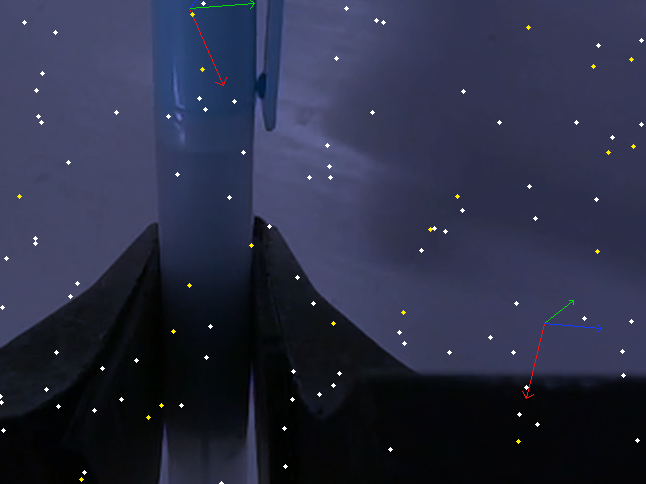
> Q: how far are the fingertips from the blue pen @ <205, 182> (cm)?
Roughly 4.8 cm.
